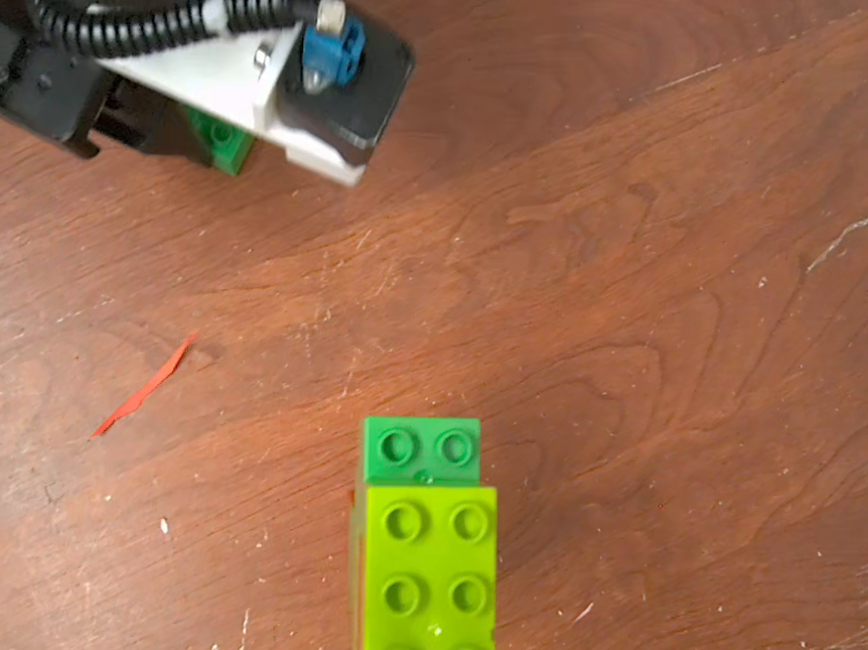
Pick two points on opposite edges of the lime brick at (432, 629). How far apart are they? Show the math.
True size ≈ 3.2 cm
Opposite edges: (361, 629), (493, 629)
Apparent size = 493 − 361 = 132 px
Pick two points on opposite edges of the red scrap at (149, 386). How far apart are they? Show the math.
True size ≈ 5.7 cm
Opposite edges: (101, 436), (194, 341)
Apparent size = √((194 − 101)² + (436 − 341)²) = 133 px
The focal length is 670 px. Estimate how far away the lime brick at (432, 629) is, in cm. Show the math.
Depth = focal length × true size ÷ apparent size = 670 × 3.2 ÷ 132 = 16.2 cm
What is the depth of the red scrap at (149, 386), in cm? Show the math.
Depth = focal length × true size ÷ apparent size = 670 × 5.7 ÷ 133 = 28.7 cm
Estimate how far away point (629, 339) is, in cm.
32.8
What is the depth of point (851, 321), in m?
0.343
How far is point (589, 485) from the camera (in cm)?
32.6
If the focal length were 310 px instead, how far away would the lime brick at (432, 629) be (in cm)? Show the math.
Depth = focal length × true size ÷ apparent size = 310 × 3.2 ÷ 132 = 7.5 cm
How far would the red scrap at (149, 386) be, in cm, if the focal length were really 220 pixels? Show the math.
Depth = focal length × true size ÷ apparent size = 220 × 5.7 ÷ 133 = 9.4 cm
